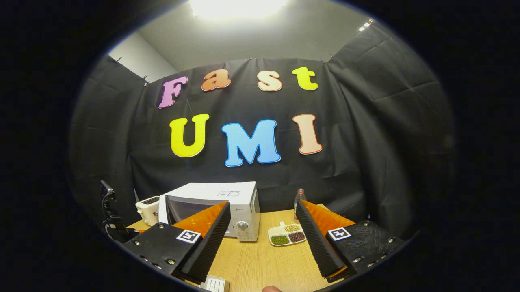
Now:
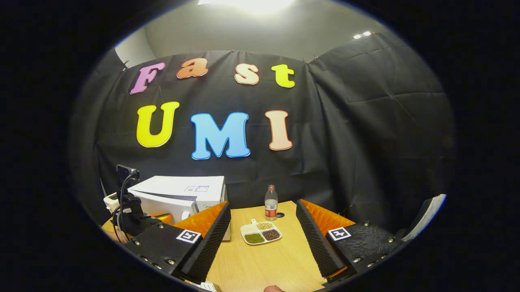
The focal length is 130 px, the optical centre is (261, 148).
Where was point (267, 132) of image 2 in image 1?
[296, 136]
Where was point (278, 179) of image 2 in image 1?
[310, 182]
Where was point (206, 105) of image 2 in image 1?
[234, 115]
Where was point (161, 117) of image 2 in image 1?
[193, 129]
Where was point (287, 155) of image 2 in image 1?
[317, 159]
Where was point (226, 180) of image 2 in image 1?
[258, 185]
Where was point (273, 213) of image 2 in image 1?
hidden
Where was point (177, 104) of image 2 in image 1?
[207, 115]
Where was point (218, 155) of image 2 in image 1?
[250, 161]
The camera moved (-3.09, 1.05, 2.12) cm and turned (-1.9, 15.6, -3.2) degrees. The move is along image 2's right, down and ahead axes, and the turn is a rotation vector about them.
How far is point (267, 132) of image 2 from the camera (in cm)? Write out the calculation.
Same point in image 1: (296, 136)
Lens distortion: small
Without the rotation = (296, 136) rotated by (1.9, -15.6, 3.2) degrees = (261, 133)
Disparity in x = 261 - 267 = -6 px, too small to triangulate
Depth ≈ 80.7 cm
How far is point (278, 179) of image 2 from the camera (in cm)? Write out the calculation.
Same point in image 1: (310, 182)
Lens distortion: too large to triangulate
Depth ≈ 80.0 cm
